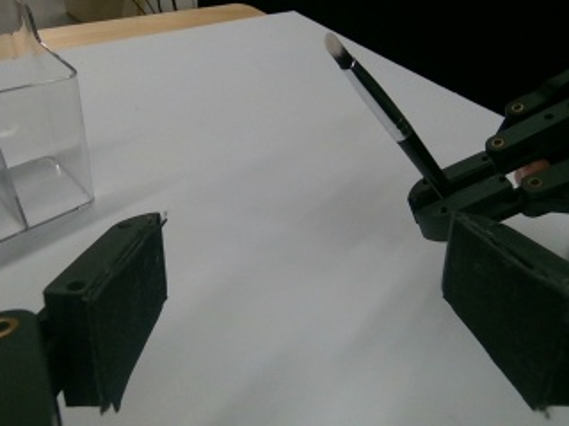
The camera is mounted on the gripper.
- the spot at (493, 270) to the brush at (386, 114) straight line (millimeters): 70
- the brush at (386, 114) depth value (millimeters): 134
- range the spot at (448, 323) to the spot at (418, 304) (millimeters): 20
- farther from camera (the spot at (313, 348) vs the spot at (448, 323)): spot at (448, 323)
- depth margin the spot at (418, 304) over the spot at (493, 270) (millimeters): 159
